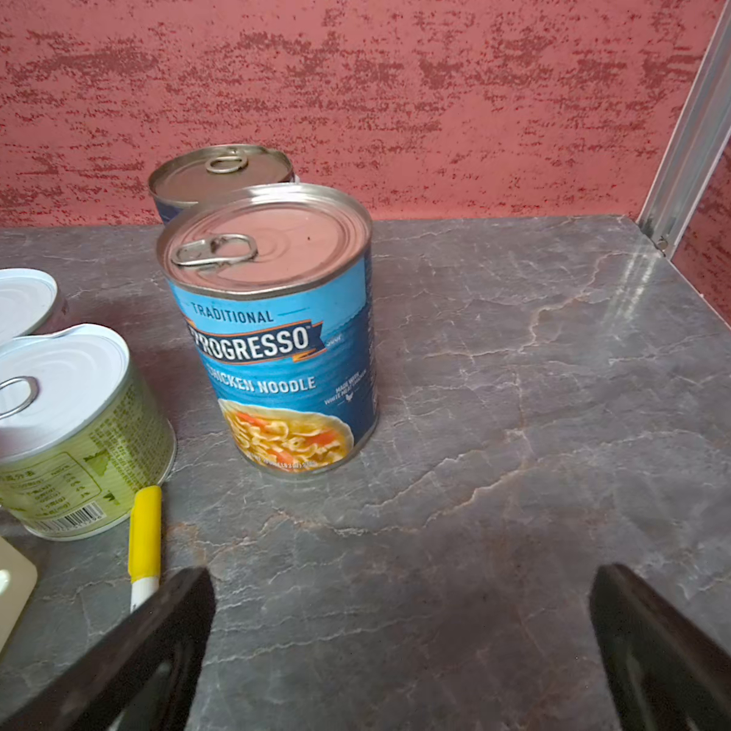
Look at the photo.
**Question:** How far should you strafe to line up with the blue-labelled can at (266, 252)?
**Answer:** left 5.3 cm

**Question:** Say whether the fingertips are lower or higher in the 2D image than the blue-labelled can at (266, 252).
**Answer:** lower

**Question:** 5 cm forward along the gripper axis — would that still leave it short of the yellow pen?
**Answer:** yes

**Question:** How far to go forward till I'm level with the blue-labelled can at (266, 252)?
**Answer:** 10.0 cm

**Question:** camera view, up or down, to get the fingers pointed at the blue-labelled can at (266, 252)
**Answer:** up

